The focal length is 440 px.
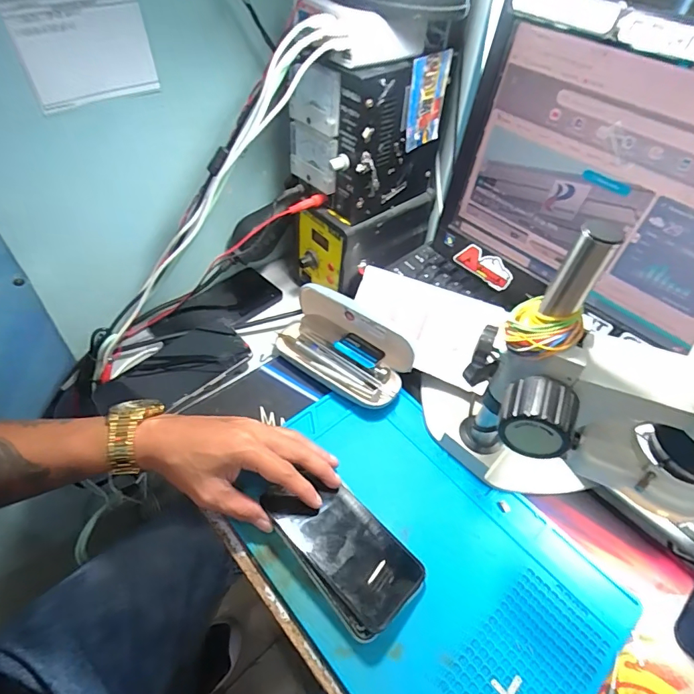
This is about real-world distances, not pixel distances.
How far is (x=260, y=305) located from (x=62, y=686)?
0.455 meters

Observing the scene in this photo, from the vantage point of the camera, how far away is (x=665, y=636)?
363 millimetres

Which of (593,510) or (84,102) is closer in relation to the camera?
(84,102)

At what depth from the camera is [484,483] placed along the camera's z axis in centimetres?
44.1

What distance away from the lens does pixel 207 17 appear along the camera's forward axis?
0.377 m

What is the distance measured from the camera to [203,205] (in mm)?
417

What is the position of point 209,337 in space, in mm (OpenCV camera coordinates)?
(-179, -12, 568)

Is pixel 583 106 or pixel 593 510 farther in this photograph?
pixel 593 510

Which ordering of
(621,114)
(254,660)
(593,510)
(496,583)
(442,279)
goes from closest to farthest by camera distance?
1. (621,114)
2. (496,583)
3. (593,510)
4. (442,279)
5. (254,660)

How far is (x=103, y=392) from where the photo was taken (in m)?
0.496

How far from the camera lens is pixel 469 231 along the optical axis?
492mm

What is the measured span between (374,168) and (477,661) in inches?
17.80

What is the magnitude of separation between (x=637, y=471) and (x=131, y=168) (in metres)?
0.532

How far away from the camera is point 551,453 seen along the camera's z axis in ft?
1.028

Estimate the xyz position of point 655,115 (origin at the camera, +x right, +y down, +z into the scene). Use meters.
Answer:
(0.232, -0.174, 0.329)

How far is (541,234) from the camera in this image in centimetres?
43.5

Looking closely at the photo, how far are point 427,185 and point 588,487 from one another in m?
0.384

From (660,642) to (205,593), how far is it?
0.517 metres

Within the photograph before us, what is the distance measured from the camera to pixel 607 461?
350 millimetres

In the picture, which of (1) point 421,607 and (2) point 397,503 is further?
(2) point 397,503

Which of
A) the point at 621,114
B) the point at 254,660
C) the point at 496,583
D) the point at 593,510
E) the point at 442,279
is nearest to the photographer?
the point at 621,114

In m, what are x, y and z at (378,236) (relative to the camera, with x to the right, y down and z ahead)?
(0.037, -0.133, 0.524)

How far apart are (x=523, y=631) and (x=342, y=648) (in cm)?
15.0
